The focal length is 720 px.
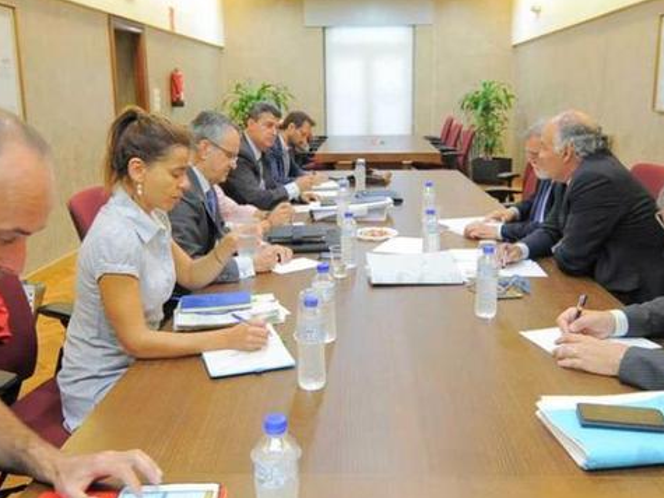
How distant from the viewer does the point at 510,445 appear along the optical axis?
1.28 meters

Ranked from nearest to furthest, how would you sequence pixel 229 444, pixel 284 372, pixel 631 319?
pixel 229 444, pixel 284 372, pixel 631 319

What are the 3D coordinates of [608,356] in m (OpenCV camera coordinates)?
(0.61, 0.24, 1.60)

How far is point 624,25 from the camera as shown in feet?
20.6

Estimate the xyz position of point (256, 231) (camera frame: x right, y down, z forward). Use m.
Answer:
(-0.28, -0.06, 2.66)

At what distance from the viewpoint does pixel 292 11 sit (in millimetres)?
10932

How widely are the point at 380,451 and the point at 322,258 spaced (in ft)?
4.66

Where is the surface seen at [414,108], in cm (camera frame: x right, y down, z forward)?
(128, -219, 1135)

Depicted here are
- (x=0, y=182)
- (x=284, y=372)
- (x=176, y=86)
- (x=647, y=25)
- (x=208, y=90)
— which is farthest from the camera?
(x=208, y=90)

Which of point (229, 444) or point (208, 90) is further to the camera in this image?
point (208, 90)

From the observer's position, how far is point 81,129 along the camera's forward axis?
584 cm

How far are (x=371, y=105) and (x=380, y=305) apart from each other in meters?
9.60

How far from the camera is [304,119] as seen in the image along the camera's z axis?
654 centimetres

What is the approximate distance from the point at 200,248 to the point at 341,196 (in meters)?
1.08

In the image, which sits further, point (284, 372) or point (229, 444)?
point (284, 372)

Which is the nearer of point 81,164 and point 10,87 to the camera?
point 10,87

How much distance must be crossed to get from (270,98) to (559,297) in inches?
355

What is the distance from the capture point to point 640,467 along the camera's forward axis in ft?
3.94

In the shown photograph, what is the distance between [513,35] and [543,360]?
1002 centimetres

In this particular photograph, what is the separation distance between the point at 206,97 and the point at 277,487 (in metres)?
9.63

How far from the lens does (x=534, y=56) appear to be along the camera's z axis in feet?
31.7

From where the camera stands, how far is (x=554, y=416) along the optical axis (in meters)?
1.33

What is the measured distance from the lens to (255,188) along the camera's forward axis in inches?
163
